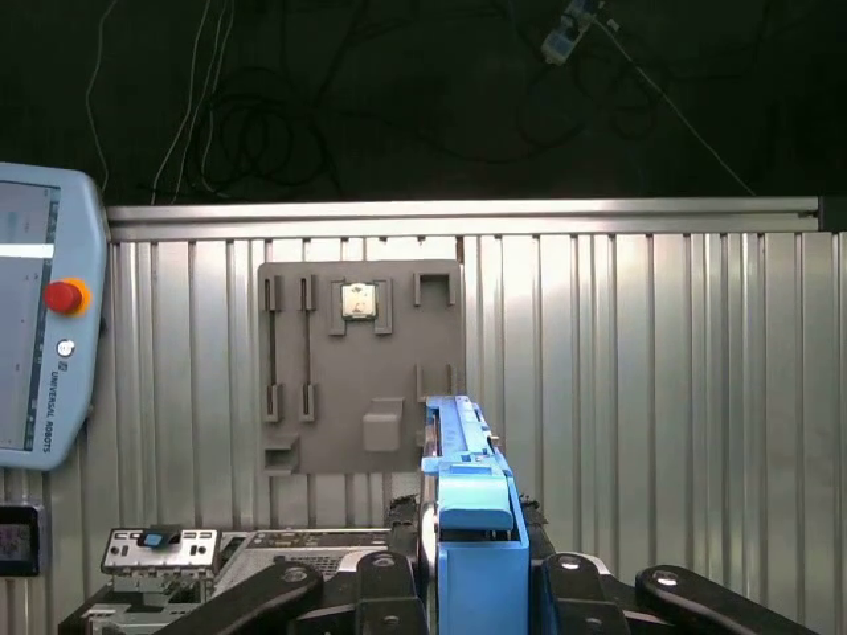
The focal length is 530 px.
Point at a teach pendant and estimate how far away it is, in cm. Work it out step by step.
Position in the image: (40, 331)
Opposite edges: (54, 168), (54, 467)
Size in the image = 467 - 168 = 299 px
Real size ≈ 29.2 cm
Depth = focal length × real size / size in the image = 530 × 29.2 / 299 = 51.8 cm
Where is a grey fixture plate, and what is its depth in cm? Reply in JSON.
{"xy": [356, 369], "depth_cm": 53.6}
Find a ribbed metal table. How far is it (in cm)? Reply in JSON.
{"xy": [634, 397], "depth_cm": 54.8}
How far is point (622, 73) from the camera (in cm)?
136.6
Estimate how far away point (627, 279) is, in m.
0.55
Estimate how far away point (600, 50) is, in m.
1.36
